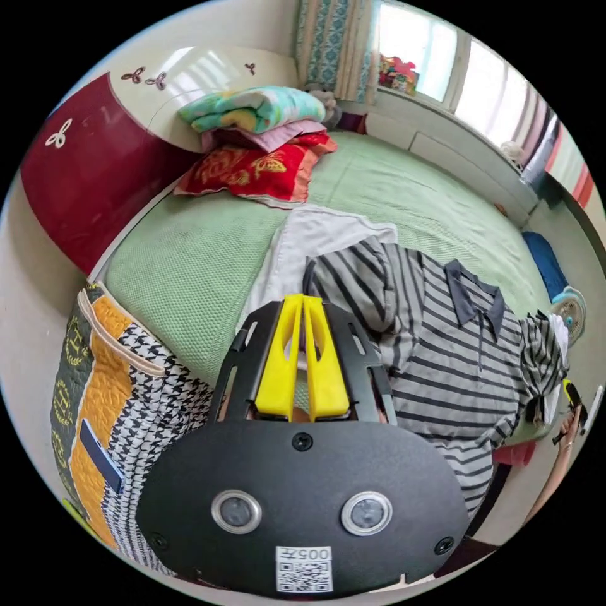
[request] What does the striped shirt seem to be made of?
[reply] It seems to be made of soft knitted fabric.
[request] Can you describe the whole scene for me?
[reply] A gripper with yellow fingers is held over a bed with a green cover in a bedroom. A striped shirt and a white cloth lie on the bed, with a folded blanket and a red pillow near the headboard. Curtained windows are at the back, and a houndstooth-patterned cloth is on the left.
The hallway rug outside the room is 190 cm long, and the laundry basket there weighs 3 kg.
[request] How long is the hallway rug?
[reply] 190 cm
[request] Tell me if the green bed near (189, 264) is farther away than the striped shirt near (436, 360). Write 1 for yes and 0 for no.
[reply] 1
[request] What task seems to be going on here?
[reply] Handling or folding clothes
